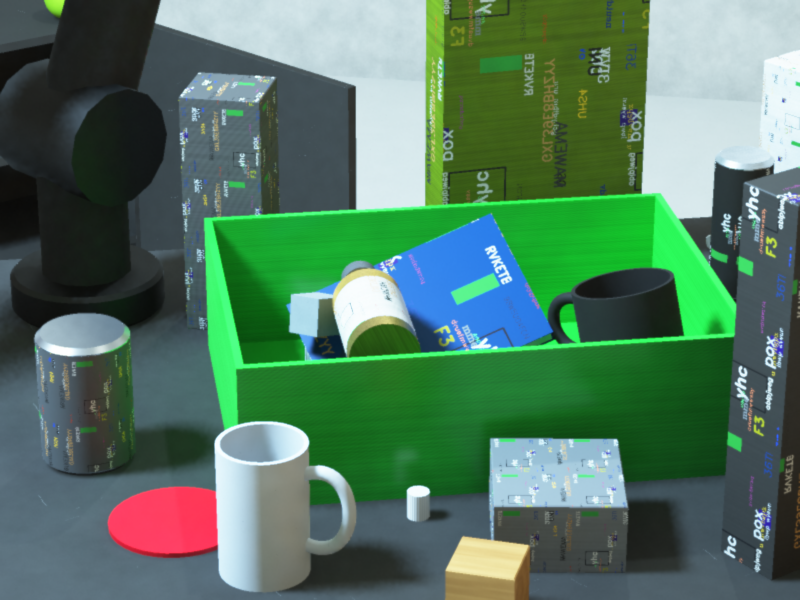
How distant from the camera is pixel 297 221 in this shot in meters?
2.113

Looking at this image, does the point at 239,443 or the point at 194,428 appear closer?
the point at 239,443

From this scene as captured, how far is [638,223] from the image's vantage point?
2.162m

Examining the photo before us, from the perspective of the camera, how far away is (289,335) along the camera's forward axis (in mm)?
2155

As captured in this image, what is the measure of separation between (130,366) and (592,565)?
40.1 cm

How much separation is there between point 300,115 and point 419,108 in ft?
7.313

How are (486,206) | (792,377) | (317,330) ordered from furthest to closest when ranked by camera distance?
(486,206)
(317,330)
(792,377)

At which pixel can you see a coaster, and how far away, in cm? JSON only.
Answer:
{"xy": [167, 522], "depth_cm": 185.7}

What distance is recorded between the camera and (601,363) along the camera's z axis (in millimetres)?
1879

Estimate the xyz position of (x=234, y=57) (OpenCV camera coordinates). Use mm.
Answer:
(-215, -314, 3196)

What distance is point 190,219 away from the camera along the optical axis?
2142 mm

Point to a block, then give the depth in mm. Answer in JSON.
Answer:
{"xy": [313, 315], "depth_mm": 1988}

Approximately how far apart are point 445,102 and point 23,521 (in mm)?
578

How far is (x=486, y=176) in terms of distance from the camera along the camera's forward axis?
2.239 meters

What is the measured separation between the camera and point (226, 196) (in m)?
2.126

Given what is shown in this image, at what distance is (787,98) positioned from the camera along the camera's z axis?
224.0 cm

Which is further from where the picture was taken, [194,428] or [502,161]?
[502,161]

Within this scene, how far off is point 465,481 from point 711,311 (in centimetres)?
25.6

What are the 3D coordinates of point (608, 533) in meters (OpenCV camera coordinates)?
(0.151, 0.169, 1.783)
